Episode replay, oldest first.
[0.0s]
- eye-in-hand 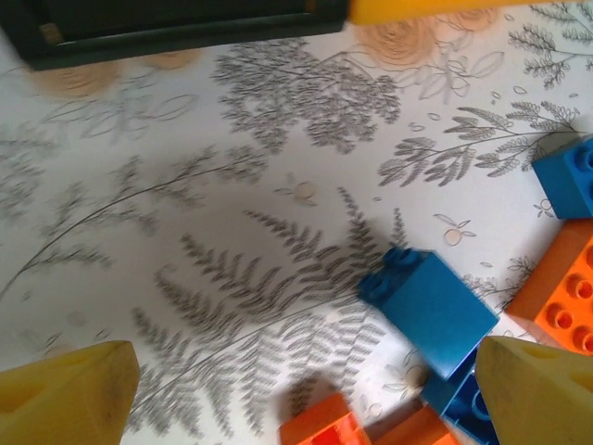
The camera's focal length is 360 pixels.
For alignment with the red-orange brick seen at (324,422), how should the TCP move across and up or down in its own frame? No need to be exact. right 0 in, then down 2 in
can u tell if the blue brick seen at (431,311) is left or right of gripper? right
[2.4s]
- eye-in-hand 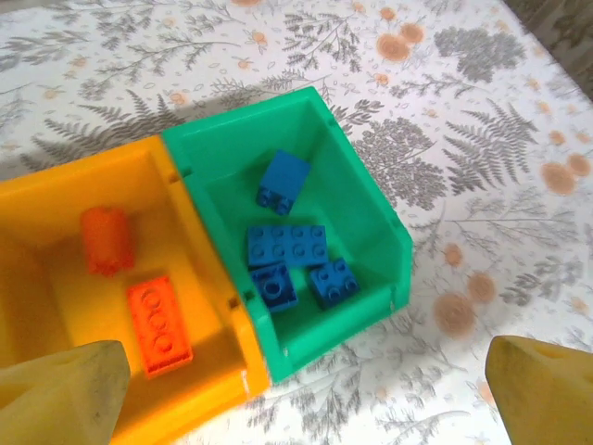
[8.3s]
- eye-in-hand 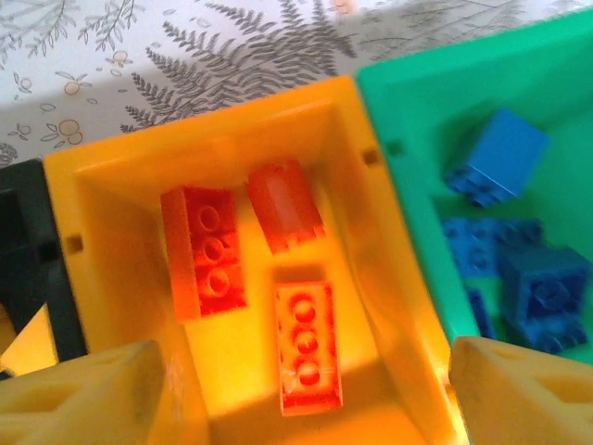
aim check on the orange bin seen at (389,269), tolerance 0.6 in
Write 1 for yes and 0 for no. 0
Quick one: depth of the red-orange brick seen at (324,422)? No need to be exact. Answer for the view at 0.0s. around 6 in
